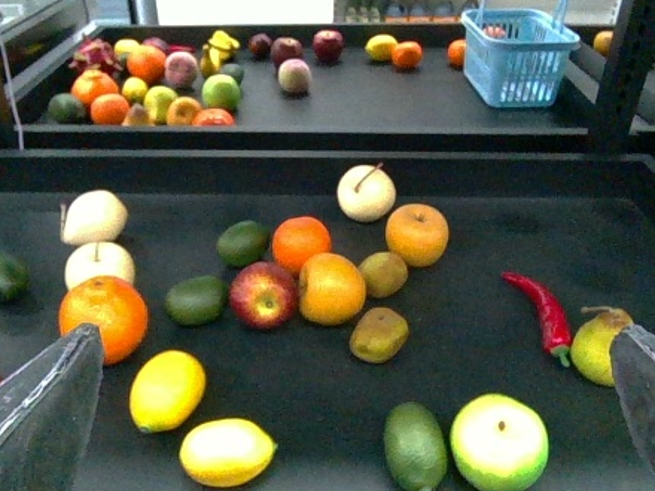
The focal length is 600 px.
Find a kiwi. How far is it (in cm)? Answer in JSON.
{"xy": [378, 335], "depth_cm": 65.9}
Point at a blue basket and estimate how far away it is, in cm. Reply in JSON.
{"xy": [521, 49], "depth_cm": 126.3}
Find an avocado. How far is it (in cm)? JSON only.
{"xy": [414, 445], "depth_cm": 53.1}
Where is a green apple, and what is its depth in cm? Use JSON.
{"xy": [499, 442], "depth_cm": 51.7}
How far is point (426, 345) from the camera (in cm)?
69.6
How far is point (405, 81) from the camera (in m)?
1.483
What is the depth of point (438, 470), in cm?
52.5
